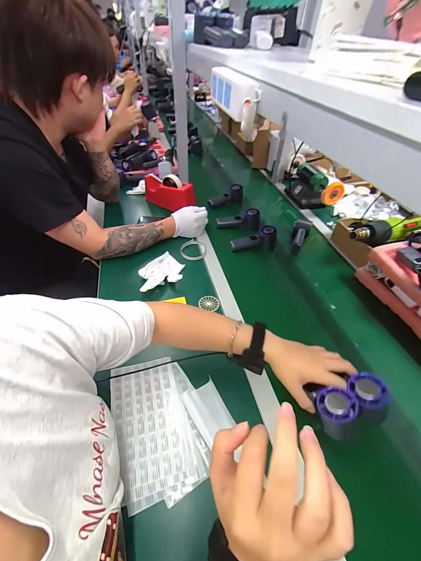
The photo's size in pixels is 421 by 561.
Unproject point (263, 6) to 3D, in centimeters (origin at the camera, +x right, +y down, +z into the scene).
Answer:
(15.7, -81.3, 72.8)

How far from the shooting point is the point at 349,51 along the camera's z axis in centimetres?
28.1

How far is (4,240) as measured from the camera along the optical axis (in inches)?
27.13

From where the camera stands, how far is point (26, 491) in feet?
0.694

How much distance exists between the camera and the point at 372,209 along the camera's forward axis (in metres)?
0.827

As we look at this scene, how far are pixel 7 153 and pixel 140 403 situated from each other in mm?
551

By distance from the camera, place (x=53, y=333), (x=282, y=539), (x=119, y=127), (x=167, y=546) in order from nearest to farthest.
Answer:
1. (x=282, y=539)
2. (x=53, y=333)
3. (x=167, y=546)
4. (x=119, y=127)

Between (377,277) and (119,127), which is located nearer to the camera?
(377,277)

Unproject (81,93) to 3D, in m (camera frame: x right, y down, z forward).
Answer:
(-0.294, -0.425, 0.557)

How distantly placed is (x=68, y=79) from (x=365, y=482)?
3.462 ft

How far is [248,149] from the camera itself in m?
1.301

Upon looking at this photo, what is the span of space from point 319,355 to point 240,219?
54.9 cm

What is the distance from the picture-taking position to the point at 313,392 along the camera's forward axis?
15.44 inches

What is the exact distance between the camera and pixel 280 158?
1040 millimetres

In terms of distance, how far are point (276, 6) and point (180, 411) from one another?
3.755ft

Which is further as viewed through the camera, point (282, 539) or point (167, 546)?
point (167, 546)

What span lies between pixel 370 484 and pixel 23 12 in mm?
1150

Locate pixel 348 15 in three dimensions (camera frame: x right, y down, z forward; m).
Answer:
(0.199, -0.383, 0.355)

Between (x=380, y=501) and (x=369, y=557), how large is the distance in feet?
0.283

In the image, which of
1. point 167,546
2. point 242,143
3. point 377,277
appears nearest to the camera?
point 167,546

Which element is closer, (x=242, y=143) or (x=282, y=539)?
(x=282, y=539)

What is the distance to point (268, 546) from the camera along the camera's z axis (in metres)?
0.160

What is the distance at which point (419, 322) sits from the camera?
22.68 inches
